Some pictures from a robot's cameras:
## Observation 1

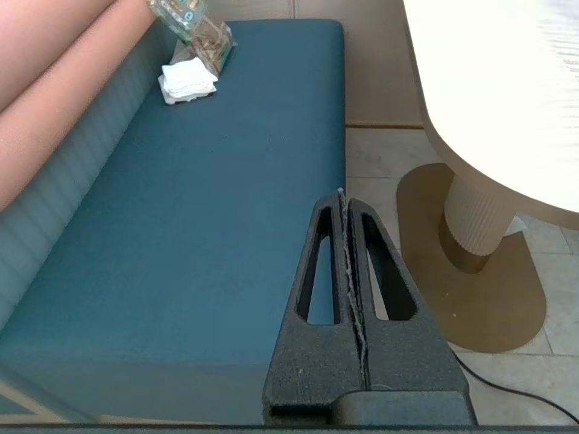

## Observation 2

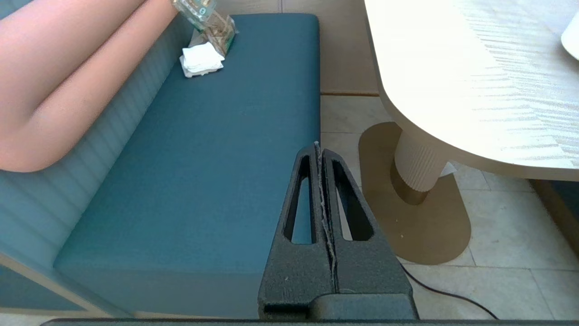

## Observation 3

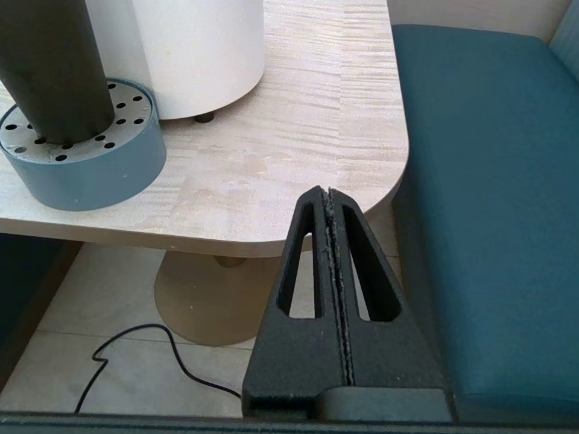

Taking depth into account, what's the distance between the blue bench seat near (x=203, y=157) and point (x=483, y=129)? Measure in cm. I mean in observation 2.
about 62.6 centimetres
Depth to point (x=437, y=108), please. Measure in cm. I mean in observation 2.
about 39.7 centimetres
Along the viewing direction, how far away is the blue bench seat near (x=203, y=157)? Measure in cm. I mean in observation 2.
about 77.1 centimetres
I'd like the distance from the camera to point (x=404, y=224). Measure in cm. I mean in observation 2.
about 115.1 centimetres
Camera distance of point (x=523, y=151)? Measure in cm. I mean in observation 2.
about 34.3 centimetres
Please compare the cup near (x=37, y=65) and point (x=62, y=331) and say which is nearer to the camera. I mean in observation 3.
the cup near (x=37, y=65)
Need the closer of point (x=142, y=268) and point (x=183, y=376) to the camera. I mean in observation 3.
point (x=183, y=376)
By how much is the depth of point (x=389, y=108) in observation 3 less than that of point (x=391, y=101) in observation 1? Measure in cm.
130.2 centimetres
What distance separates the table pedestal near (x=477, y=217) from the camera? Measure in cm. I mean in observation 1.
about 100.0 centimetres
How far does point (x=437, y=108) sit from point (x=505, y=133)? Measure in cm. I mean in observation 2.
about 8.6 centimetres
